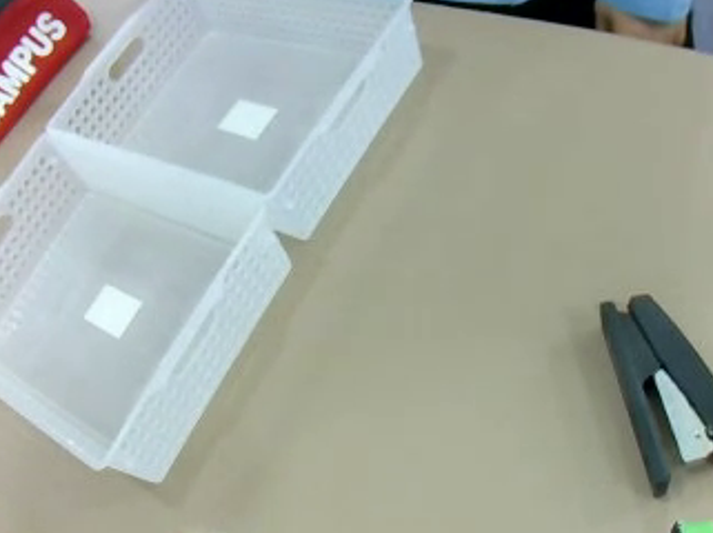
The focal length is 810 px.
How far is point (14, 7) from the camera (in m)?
0.777
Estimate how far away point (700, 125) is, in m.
0.565
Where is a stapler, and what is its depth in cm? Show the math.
Location: (667, 396)
Opposite edges: (624, 401), (709, 373)
Span in the image = sqrt((709 - 624)^2 + (401 - 373)^2) = 89 px
True span: about 5.3 cm
Distance from the camera = focal length * true span / span in the image = 810 * 5.3 / 89 = 48.2 cm
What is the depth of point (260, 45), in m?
0.736
